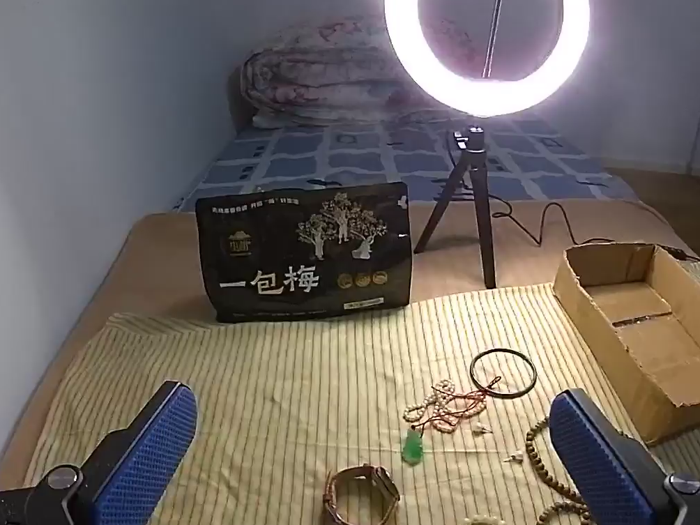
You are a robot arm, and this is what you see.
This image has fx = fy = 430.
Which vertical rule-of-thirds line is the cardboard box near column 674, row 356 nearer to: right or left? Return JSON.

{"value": "right"}

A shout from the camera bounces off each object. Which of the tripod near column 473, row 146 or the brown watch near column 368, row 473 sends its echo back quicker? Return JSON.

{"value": "the brown watch"}

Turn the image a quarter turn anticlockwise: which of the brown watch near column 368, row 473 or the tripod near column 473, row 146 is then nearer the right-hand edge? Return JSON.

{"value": "the brown watch"}

